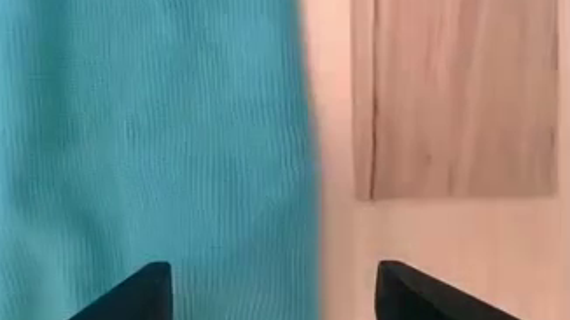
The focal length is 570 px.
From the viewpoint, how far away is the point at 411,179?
0.149 m

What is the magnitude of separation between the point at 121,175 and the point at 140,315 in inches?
2.92

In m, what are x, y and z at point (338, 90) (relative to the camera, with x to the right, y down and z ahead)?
(0.013, -0.018, 0.149)

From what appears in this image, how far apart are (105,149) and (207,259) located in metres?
0.040

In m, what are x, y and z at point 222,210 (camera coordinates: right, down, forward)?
(-0.016, 0.013, 0.142)

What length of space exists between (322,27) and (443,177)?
0.162 ft

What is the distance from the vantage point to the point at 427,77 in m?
0.150

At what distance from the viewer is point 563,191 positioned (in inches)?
5.83

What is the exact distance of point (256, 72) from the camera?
146mm

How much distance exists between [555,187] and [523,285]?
1.02 inches

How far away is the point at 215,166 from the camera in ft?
0.471

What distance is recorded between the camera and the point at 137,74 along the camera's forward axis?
14.7cm

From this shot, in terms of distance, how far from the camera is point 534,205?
0.149 metres

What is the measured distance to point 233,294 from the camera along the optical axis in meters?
0.141

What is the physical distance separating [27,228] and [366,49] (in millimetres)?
100

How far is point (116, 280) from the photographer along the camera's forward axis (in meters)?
0.142

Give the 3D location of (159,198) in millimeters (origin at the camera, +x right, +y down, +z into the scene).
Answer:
(-33, 10, 144)
